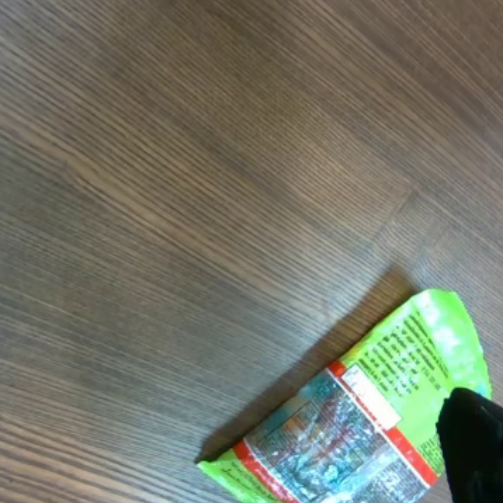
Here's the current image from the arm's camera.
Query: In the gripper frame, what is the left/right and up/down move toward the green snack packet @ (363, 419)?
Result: Right 0.088 metres / down 0.137 metres
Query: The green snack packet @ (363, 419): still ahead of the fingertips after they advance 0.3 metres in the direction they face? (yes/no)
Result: No
